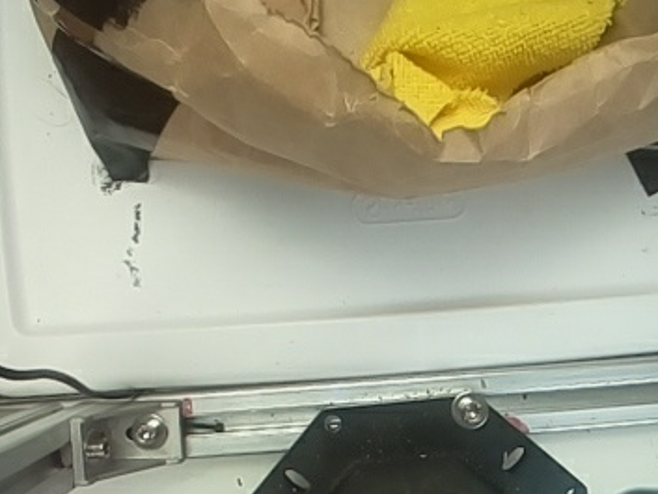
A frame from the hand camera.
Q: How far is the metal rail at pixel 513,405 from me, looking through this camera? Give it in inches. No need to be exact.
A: 11 in
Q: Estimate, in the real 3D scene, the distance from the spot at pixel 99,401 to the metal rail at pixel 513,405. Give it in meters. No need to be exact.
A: 0.19 m
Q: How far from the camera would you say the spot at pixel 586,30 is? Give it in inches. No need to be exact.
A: 10 in
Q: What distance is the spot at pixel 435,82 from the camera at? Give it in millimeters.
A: 264 mm
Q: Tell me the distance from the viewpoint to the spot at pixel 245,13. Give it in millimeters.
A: 165 mm
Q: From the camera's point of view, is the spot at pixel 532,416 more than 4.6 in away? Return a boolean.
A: True
